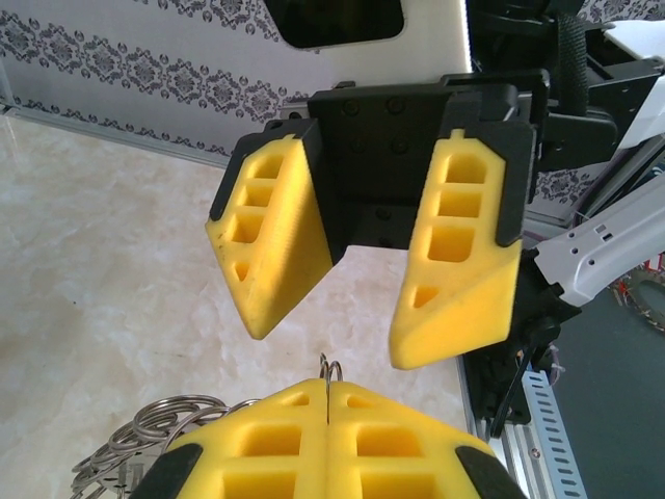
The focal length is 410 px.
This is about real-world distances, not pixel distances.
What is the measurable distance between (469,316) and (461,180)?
0.131 feet

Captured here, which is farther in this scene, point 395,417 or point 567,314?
point 567,314

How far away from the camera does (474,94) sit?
0.123 metres

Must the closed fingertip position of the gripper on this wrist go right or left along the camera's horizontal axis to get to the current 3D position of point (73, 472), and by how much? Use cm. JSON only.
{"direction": "left", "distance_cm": 21.0}

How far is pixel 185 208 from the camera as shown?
1.824 ft

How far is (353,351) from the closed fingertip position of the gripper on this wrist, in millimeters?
393

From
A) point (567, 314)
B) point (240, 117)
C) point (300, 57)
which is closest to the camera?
point (567, 314)

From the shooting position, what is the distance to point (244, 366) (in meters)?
0.432

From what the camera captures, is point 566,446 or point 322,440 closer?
point 322,440

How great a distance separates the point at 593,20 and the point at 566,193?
293 millimetres

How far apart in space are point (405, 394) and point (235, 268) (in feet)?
1.282

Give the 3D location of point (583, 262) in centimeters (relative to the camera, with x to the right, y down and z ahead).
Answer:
(24.7, 0.9, 38.8)

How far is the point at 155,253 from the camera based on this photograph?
19.51 inches

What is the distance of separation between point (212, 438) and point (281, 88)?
62.5cm

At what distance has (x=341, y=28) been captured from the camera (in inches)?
5.10

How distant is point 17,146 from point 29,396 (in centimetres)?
36.8

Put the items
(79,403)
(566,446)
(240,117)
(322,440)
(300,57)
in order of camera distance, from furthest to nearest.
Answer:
(240,117)
(300,57)
(566,446)
(79,403)
(322,440)

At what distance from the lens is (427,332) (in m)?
0.096

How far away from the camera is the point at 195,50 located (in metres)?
0.589

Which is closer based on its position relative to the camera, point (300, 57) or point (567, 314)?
point (567, 314)

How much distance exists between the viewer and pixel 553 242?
0.416 metres

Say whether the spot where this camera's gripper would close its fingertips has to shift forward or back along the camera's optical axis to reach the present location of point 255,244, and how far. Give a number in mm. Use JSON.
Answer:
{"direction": "forward", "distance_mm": 27}

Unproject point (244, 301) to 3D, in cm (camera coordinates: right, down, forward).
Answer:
(-2.2, 1.3, 11.2)

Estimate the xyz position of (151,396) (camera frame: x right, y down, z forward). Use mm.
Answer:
(-167, 137, 388)

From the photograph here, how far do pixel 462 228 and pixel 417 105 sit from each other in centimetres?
5.4

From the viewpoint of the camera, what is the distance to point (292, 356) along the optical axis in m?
0.454

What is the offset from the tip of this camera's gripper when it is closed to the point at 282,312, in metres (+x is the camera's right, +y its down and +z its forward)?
(-0.015, -0.015, 0.038)
